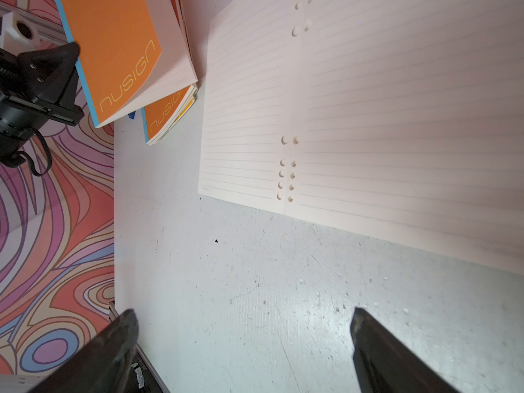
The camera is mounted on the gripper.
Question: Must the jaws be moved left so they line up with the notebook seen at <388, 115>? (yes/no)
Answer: no

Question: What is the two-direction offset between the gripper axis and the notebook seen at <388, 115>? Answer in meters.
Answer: 0.090 right / 0.068 up

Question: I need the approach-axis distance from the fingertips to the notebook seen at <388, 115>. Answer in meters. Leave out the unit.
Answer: 0.087

